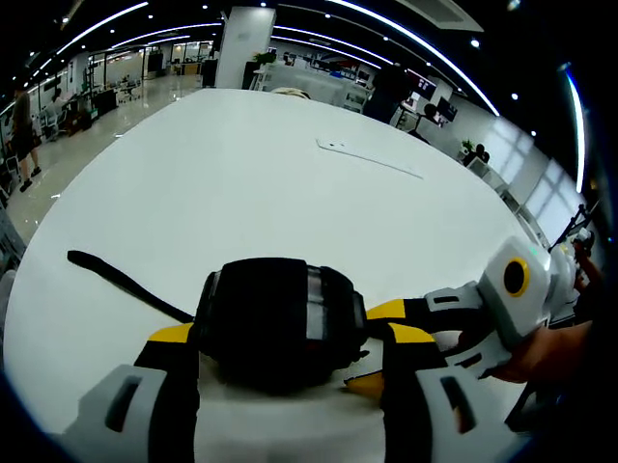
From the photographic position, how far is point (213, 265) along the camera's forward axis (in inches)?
6.38

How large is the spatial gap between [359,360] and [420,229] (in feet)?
0.758

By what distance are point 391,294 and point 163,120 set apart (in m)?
0.576

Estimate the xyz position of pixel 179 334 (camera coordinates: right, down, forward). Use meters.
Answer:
(-0.061, 0.050, 0.080)

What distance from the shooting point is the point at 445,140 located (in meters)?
1.328

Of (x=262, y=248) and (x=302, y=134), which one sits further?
(x=302, y=134)

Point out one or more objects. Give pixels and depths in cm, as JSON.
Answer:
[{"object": "case", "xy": [275, 319], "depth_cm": 6.4}]

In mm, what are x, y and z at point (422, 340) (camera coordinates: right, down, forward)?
(62, 54, 80)

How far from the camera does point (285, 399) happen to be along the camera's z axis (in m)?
0.105

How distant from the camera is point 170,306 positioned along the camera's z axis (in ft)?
0.413

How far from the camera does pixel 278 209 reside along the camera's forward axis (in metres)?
0.227

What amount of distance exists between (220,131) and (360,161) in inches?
11.49

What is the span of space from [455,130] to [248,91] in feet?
20.783

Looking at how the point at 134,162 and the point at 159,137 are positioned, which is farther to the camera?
the point at 159,137

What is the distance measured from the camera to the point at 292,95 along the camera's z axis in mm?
785

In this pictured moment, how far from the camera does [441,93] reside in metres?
3.917

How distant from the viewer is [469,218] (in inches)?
15.71

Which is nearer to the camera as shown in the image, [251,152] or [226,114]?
[251,152]
